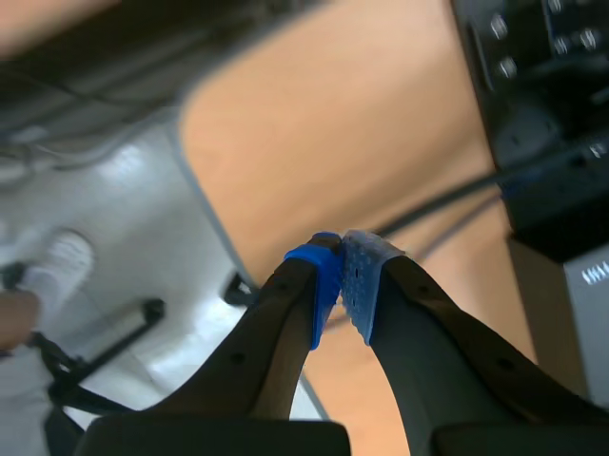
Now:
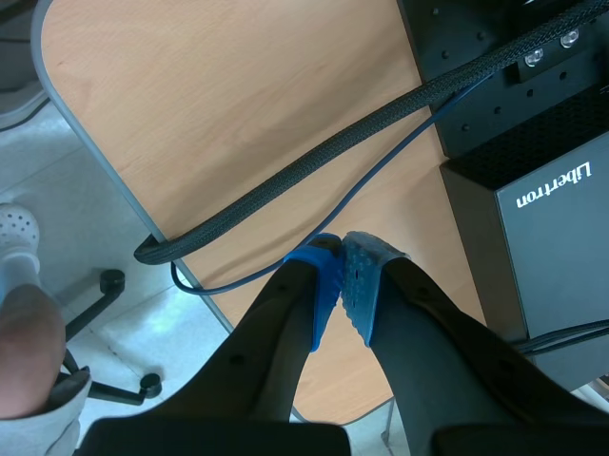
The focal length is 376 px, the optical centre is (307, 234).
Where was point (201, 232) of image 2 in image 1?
hidden
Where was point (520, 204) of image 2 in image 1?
[587, 278]
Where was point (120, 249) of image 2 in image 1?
[171, 283]
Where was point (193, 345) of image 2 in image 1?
hidden
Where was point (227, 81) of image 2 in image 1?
[324, 155]
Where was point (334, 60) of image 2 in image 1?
[417, 141]
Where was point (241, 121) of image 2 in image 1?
[331, 188]
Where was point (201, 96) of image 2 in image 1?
[300, 166]
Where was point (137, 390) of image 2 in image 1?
hidden
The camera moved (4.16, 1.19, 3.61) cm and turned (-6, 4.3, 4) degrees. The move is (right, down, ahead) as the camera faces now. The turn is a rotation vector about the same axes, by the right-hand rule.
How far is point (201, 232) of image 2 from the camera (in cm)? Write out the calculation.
Same point in image 1: hidden, so can't triangulate
Depth by eye ≈ 28.1 cm
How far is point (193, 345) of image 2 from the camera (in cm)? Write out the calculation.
Same point in image 1: hidden, so can't triangulate
Depth by eye ≈ 126.4 cm
